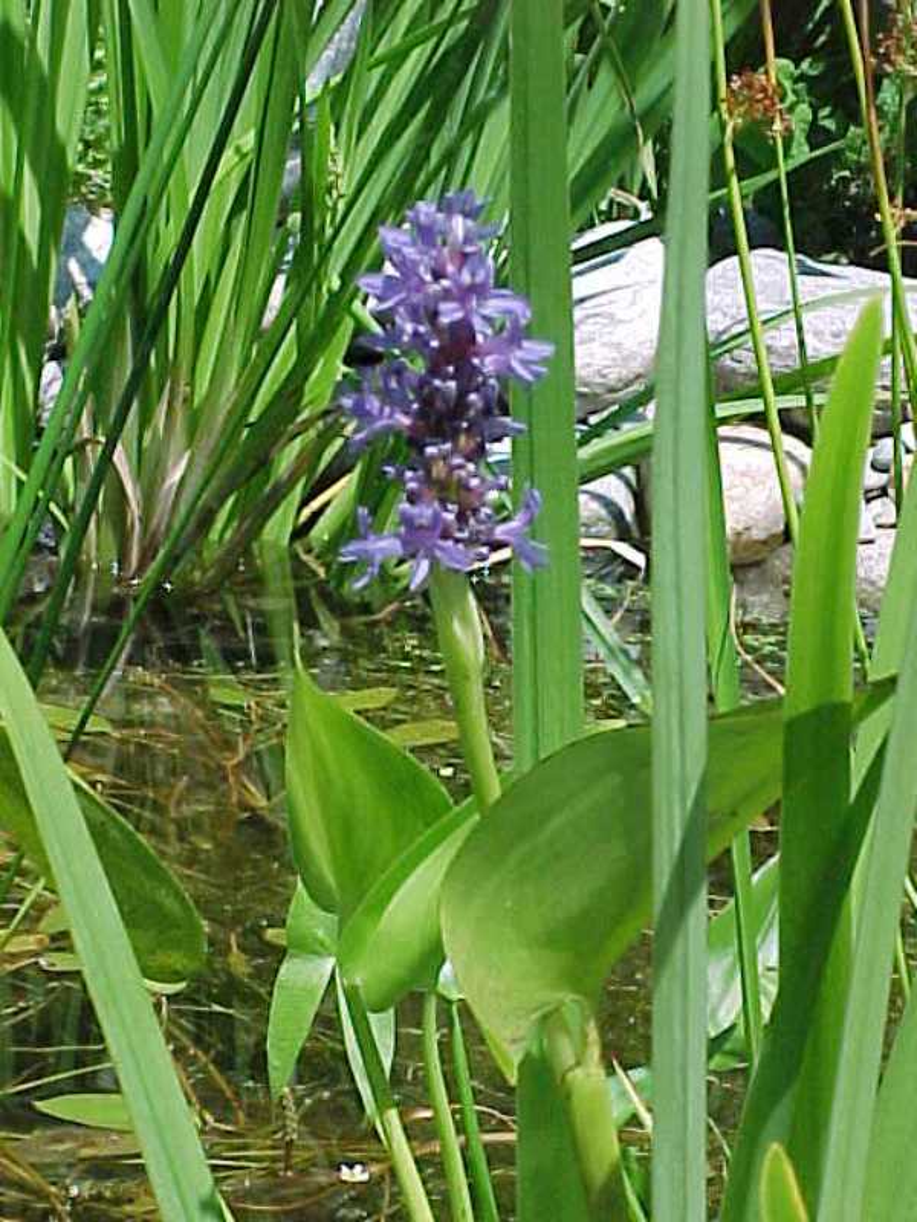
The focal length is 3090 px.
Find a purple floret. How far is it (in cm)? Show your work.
Pixel: (445, 393)
Endpoints: (445, 197), (445, 567)
Size in pixels = 567 - 197 = 370 px
Real size ≈ 8.7 cm
Distance from the camera = focal length * real size / size in pixels = 3090 * 8.7 / 370 = 72.7 cm
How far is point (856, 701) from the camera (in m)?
0.74
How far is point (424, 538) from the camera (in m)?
0.73
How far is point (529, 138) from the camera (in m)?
0.75
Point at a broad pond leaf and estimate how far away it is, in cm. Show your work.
Pixel: (583, 866)
Endpoints: (460, 979), (772, 701)
Size in pixels = sqrt((772 - 460)^2 + (979 - 701)^2) = 418 px
Real size ≈ 10.1 cm
Distance from the camera = focal length * real size / size in pixels = 3090 * 10.1 / 418 = 74.7 cm
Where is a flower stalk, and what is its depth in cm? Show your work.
Pixel: (466, 675)
Endpoints: (448, 572), (488, 807)
Size in pixels = sqrt((488 - 448)^2 + (807 - 572)^2) = 238 px
Real size ≈ 6.0 cm
Distance from the camera = focal length * real size / size in pixels = 3090 * 6.0 / 238 = 77.9 cm
